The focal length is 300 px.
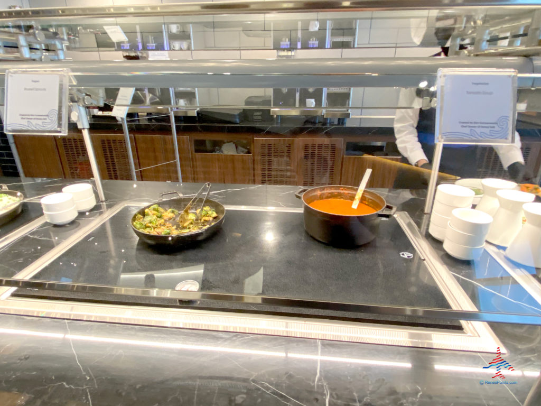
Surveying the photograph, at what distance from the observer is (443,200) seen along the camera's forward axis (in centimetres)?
79

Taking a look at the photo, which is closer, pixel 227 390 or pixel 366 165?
pixel 227 390

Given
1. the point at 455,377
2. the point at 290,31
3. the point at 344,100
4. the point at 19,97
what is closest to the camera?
the point at 455,377

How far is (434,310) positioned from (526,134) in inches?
102

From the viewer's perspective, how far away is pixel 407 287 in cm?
64

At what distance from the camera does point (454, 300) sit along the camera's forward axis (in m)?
0.59

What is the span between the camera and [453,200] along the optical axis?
77cm

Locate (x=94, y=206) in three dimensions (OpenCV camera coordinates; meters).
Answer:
(-0.62, 0.01, 1.05)

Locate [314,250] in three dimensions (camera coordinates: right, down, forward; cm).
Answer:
(12, 13, 79)

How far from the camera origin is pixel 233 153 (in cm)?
311

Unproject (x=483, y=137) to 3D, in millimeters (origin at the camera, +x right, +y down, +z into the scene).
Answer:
(416, -129, 583)

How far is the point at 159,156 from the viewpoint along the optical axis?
10.6 feet

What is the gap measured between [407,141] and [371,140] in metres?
0.85

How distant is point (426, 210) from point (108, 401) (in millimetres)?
1018

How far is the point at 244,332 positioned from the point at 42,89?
2.47ft

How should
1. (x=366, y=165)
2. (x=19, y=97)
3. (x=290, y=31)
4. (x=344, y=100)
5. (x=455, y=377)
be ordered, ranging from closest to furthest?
(x=455, y=377) < (x=19, y=97) < (x=290, y=31) < (x=344, y=100) < (x=366, y=165)

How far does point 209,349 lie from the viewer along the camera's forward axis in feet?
2.23

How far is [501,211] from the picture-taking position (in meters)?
0.73

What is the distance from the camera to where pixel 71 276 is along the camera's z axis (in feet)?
2.19

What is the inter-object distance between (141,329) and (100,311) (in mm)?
110

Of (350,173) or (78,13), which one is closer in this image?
(78,13)

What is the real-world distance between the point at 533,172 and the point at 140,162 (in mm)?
3738
